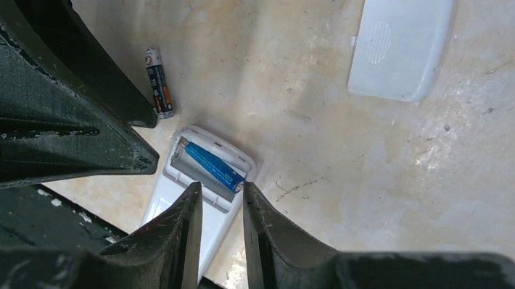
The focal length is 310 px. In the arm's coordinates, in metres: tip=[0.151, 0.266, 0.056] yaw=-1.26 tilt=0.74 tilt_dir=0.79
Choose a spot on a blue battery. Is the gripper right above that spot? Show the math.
Blue battery: pixel (214, 166)
Where the gripper would land: (247, 167)
Gap right in the picture: about -0.018 m
Gap up in the picture: about 0.000 m
Picture right, in the arm's axes = (cos(yaw), sin(yaw)) = (cos(-1.26), sin(-1.26)) = (0.306, -0.952)
Picture up, in the arm's axes = (-sin(yaw), cos(yaw)) = (0.952, 0.306)
Move = gap right * picture right + gap up * picture up = -0.018 * (0.306, -0.952) + 0.000 * (0.952, 0.306) = (-0.006, 0.017) m
Target = tip + move = (0.151, 0.266) + (-0.006, 0.017) = (0.145, 0.283) m
Length of the move = sqrt((-0.006)^2 + 0.017^2) = 0.018 m
Lined up (within 0.02 m)? 0.018 < 0.02, so yes
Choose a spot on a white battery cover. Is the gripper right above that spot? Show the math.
White battery cover: pixel (399, 41)
Where the gripper would land: (247, 167)
Gap right in the picture: about 0.071 m
Gap up in the picture: about 0.068 m
Picture right, in the arm's axes = (cos(yaw), sin(yaw)) = (cos(-1.26), sin(-1.26)) = (0.306, -0.952)
Picture up, in the arm's axes = (-sin(yaw), cos(yaw)) = (0.952, 0.306)
Move = gap right * picture right + gap up * picture up = 0.071 * (0.306, -0.952) + 0.068 * (0.952, 0.306) = (0.086, -0.047) m
Target = tip + move = (0.151, 0.266) + (0.086, -0.047) = (0.237, 0.219) m
Length of the move = sqrt(0.086^2 + (-0.047)^2) = 0.098 m
Lined up (within 0.02 m)? 0.098 >= 0.02, so no
